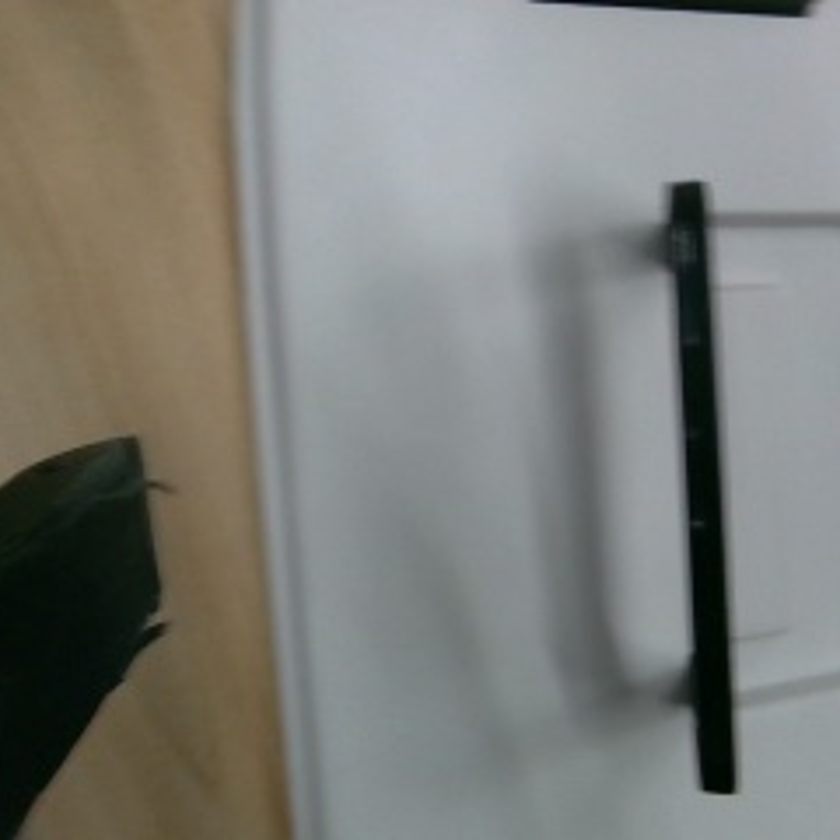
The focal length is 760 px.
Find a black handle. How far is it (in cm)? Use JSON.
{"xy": [691, 260], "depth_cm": 12.4}
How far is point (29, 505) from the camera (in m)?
0.072
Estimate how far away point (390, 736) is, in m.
0.153
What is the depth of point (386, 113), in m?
0.147
